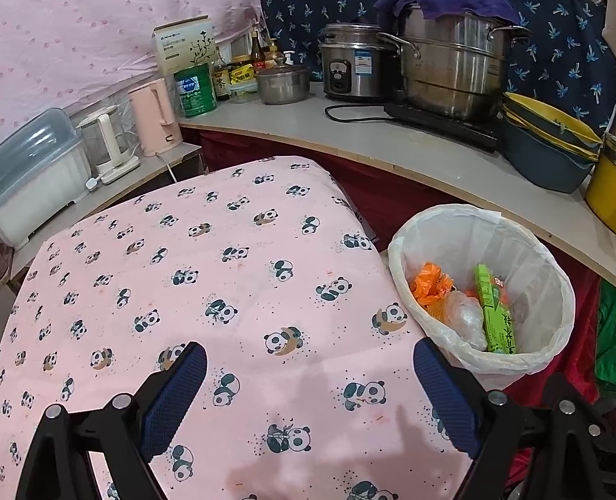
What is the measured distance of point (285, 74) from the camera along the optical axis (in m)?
0.736

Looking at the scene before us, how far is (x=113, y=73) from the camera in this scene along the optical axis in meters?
0.666

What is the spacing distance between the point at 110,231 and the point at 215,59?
74.3 centimetres

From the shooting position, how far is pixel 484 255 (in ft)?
1.244

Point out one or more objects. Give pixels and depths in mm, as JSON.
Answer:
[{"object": "pink panda tablecloth", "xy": [226, 222], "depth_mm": 401}]

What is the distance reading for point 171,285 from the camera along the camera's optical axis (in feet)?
1.038

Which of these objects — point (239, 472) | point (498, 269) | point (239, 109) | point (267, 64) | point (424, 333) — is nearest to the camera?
point (239, 472)

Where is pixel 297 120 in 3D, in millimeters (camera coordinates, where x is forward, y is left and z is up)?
(651, 26, 327)

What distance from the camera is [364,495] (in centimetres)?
13.9

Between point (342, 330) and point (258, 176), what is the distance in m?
0.341

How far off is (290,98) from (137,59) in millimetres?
630

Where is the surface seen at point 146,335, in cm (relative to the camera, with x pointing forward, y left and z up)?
(26.4, 18.1, -9.3)

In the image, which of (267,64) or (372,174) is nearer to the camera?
(372,174)

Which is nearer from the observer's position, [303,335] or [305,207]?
[303,335]

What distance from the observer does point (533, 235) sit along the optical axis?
304 mm

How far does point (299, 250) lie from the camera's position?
0.340 meters

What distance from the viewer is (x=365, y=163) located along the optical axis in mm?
469

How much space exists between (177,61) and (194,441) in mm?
1017
